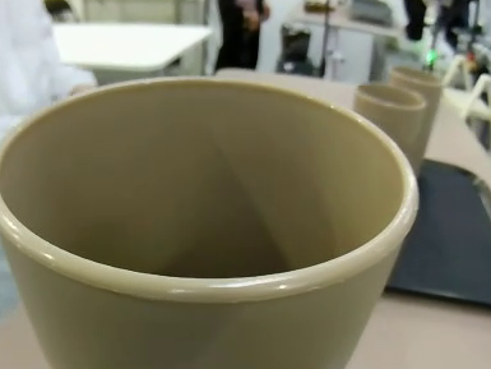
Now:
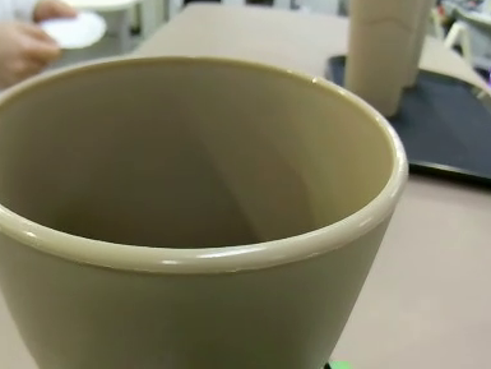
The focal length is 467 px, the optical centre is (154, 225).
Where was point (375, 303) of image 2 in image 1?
out of view
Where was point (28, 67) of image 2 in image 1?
hidden
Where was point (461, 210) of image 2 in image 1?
[422, 328]
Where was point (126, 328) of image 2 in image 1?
on the gripper
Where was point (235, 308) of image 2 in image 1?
on the gripper
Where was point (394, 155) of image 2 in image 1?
on the gripper
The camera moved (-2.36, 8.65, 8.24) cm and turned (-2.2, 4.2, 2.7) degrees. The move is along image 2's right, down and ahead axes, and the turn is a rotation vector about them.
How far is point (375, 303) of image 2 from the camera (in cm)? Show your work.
Same point in image 1: out of view, so can't triangulate
Depth ≈ 26.0 cm
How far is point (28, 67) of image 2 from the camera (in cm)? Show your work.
Same point in image 1: hidden, so can't triangulate
Depth ≈ 51.9 cm
